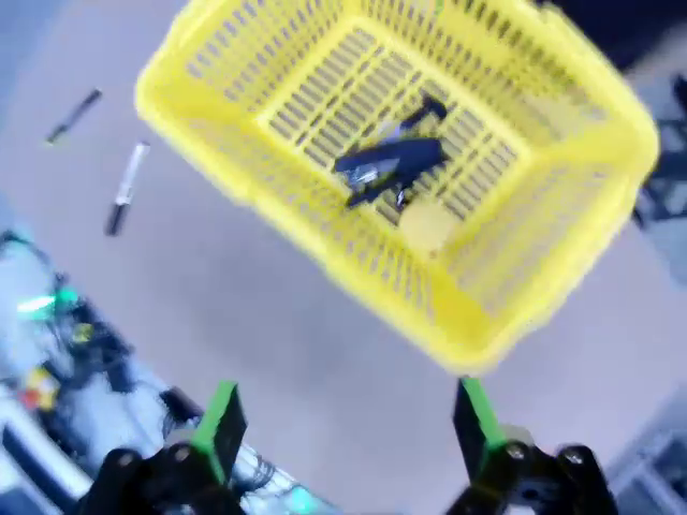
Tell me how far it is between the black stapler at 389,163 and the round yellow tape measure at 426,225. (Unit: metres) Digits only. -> 0.088
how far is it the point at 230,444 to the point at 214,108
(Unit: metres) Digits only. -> 0.319
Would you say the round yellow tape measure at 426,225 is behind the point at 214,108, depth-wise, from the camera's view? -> yep
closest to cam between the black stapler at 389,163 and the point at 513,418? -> black stapler at 389,163
